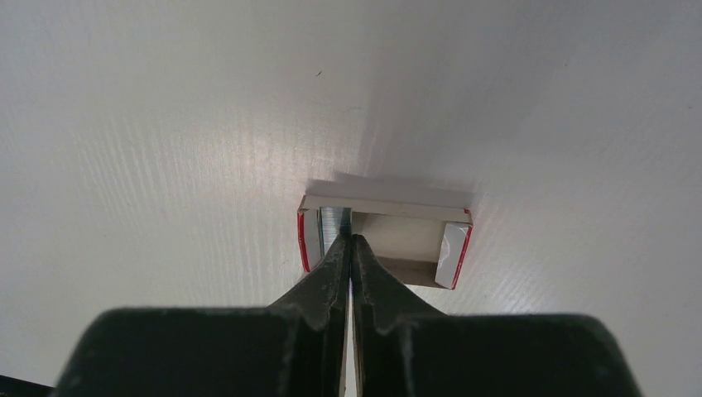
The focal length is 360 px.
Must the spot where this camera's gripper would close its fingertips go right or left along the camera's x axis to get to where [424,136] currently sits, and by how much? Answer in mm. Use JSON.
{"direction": "right", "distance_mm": 27}

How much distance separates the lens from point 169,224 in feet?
0.57

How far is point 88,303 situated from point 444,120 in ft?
0.81

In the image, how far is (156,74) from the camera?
127 millimetres

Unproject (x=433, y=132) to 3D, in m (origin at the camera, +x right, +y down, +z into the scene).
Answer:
(0.028, -0.023, 0.125)

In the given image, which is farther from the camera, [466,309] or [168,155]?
[466,309]

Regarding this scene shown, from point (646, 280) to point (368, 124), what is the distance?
135mm

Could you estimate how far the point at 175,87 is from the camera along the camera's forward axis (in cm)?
12.9

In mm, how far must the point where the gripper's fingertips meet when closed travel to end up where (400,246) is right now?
24

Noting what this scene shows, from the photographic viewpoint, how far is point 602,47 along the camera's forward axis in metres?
0.10

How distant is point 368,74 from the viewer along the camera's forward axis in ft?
0.38

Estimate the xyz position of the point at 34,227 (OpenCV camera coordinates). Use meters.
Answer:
(-0.173, 0.015, 0.190)

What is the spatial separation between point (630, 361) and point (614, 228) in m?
0.09

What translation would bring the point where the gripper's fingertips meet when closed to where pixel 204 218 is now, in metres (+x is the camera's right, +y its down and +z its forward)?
(-0.069, -0.008, 0.017)

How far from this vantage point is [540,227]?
14.1 centimetres

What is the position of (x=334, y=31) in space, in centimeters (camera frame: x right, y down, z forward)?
(-0.6, -5.2, 11.0)

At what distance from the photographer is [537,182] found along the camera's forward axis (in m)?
0.13

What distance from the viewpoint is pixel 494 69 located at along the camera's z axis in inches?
4.30

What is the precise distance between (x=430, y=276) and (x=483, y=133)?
69mm

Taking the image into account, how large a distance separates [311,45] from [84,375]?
0.10 m

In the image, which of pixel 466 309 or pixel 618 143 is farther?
pixel 466 309

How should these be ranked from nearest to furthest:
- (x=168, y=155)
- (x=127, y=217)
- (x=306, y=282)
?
(x=306, y=282)
(x=168, y=155)
(x=127, y=217)

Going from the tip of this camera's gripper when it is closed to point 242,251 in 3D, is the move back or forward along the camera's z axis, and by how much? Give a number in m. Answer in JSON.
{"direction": "forward", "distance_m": 0.026}

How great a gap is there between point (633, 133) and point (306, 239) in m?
0.12

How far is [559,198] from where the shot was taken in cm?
13.2

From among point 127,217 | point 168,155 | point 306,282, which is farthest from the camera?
point 127,217

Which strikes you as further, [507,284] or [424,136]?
[507,284]
